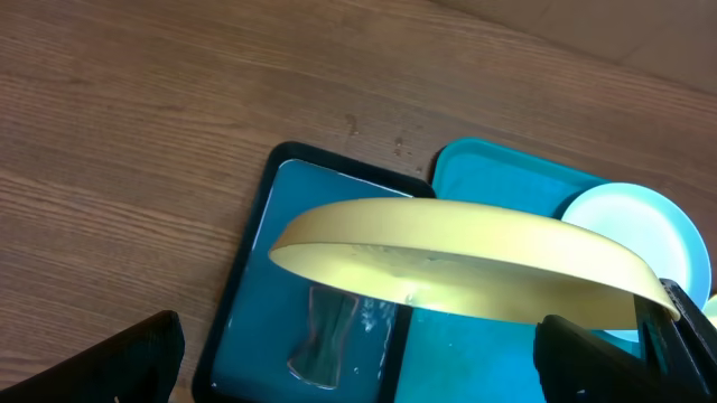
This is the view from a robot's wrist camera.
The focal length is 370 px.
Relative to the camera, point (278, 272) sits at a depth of 39 cm.
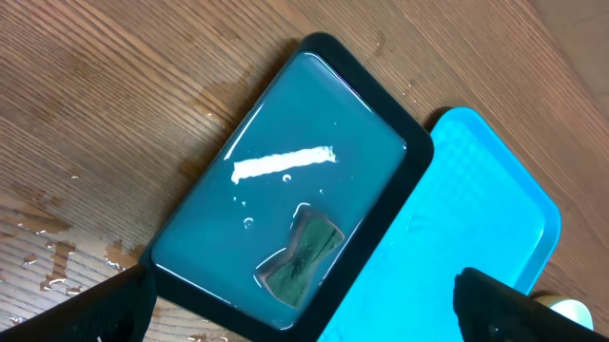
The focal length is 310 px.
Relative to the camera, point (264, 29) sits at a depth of 30 cm.
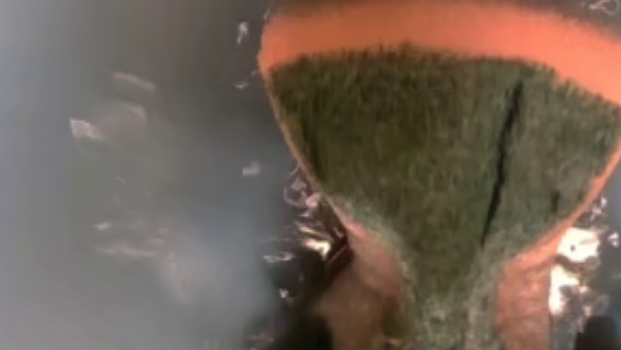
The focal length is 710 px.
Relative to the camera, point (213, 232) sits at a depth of 13 cm.
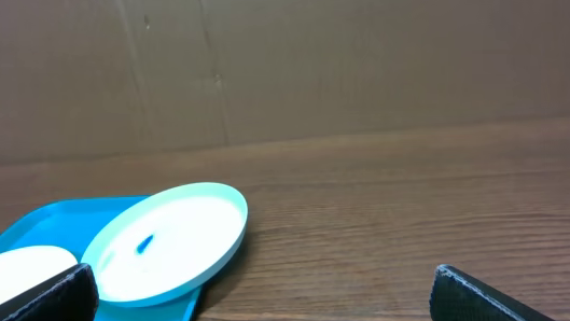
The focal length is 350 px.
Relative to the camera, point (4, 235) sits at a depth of 43 cm.
